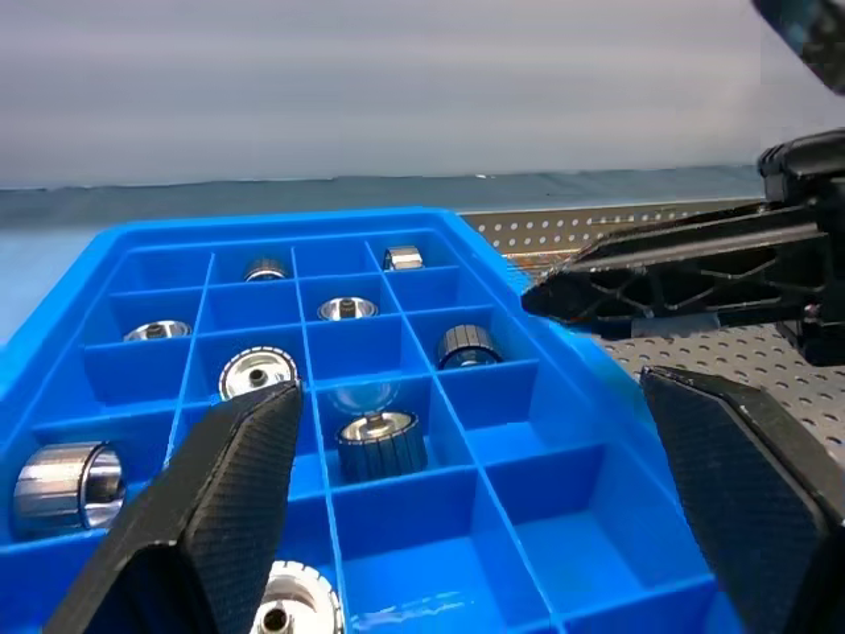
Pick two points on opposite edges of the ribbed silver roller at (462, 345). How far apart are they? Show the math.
Actual size ~ 2.8 cm
Endpoints: (437, 349), (492, 342)
Size in the image = sqrt((492 - 437)**2 + (349 - 342)**2) = 55 px
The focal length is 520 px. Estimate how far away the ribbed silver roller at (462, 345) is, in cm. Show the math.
Depth = focal length * actual size / size in the image = 520 * 2.8 / 55 = 26.5 cm
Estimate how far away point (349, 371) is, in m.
0.277
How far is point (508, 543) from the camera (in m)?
0.157
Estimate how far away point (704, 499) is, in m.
0.081
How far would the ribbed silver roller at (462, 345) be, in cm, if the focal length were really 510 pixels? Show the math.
Depth = focal length * actual size / size in the image = 510 * 2.8 / 55 = 26.0 cm
